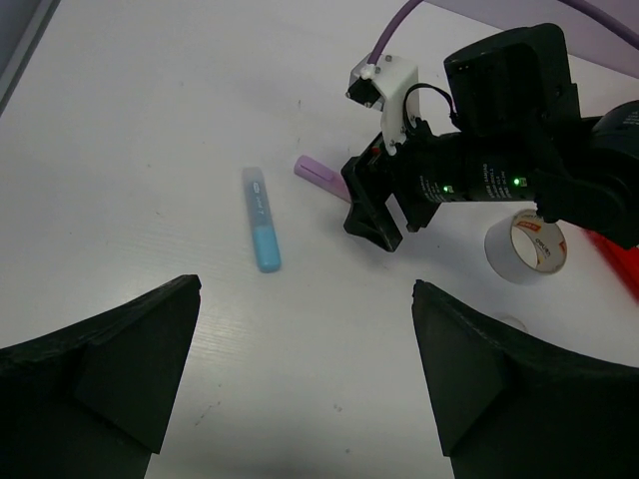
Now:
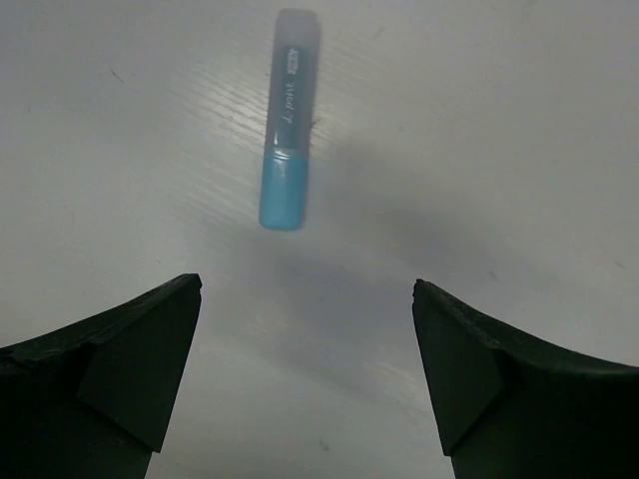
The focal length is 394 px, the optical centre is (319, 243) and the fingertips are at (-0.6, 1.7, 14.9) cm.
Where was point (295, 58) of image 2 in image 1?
[257, 186]
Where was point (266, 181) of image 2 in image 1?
[256, 243]
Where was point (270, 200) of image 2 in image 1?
[261, 252]
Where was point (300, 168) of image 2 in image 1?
[273, 235]
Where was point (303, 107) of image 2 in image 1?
[266, 207]
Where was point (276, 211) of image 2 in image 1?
[266, 258]
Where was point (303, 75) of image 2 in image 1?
[262, 193]
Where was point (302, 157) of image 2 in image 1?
[272, 229]
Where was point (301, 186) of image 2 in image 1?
[276, 243]
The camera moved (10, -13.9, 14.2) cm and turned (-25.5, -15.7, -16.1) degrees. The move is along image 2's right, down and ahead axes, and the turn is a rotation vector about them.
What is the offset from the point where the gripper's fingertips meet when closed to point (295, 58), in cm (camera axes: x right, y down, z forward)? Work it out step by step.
Same point in image 1: (257, 186)
Lens distortion: small
With the camera's turn undone = (257, 186) rotated by (25.5, 15.7, 16.1) degrees = (415, -21)
Disparity in x = 415 − 295 = 120 px
Pixels from centre = 415 − 319 = 96 px
Depth = (focal length × move right − pixels from centre × move ahead) ÷ disparity = (394 × 10 − 96 × 14.2) ÷ 120 = (3940 − 1363.2) ÷ 120 = 2576.8 ÷ 120 = 21.5 cm
Right of the camera = (x − centre x) × depth ÷ focal length = (295 − 319) × 21.5 ÷ 394 = -1.3 cm
Down from the camera = (y − centre y) × depth ÷ focal length = (58 − 243) × 21.5 ÷ 394 = -10.1 cm
Offset = (right, down, depth) − fingertips = (-1.3, -10.1, 21.5) − (-0.6, 1.7, 14.9) = (-0.7, -11.8, 6.6) cm
If I closed now, would that point be between the fingertips? no
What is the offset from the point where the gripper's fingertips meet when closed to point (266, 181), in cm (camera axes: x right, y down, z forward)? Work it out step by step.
Same point in image 1: (256, 243)
Lens distortion: small
With the camera's turn undone = (256, 243) rotated by (25.5, 15.7, 16.1) degrees = (394, 53)
Disparity in x = 394 − 266 = 128 px
Pixels from centre = 394 − 319 = 75 px
Depth = (focal length × move right − pixels from centre × move ahead) ÷ disparity = (394 × 10 − 75 × 14.2) ÷ 128 = (3940 − 1065) ÷ 128 = 2875 ÷ 128 = 22.5 cm
Right of the camera = (x − centre x) × depth ÷ focal length = (266 − 319) × 22.5 ÷ 394 = -3.0 cm
Down from the camera = (y − centre y) × depth ÷ focal length = (181 − 243) × 22.5 ÷ 394 = -3.5 cm
Offset = (right, down, depth) − fingertips = (-3.0, -3.5, 22.5) − (-0.6, 1.7, 14.9) = (-2.4, -5.2, 7.6) cm
If I closed now, would that point be between the fingertips? no
